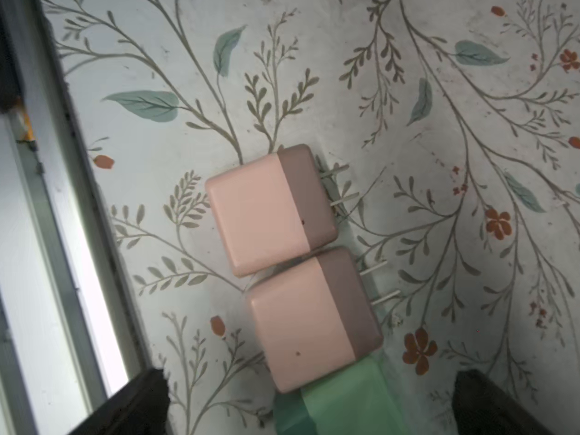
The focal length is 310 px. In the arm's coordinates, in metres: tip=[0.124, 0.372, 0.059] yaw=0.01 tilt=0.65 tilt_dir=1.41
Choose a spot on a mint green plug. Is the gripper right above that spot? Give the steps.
Mint green plug: pixel (346, 420)
Spot straight below the gripper: (311, 360)
Offset right in the image ≈ 0.015 m
Offset up in the image ≈ -0.021 m
Image right, in the arm's axes = (cos(yaw), sin(yaw)) = (cos(0.01), sin(0.01)) = (1.000, 0.010)
Image up, in the arm's axes = (-sin(yaw), cos(yaw)) = (-0.010, 1.000)
Move = offset right × image right + offset up × image up = 0.015 × (1.000, 0.010) + (-0.021) × (-0.010, 1.000) = (0.015, -0.021) m
Goal = tip + move = (0.124, 0.372) + (0.015, -0.021) = (0.139, 0.351) m
Distance to move = √(0.015² + (-0.021)²) = 0.026 m
Lined up (within 0.02 m)? 0.026 ≥ 0.02, so no
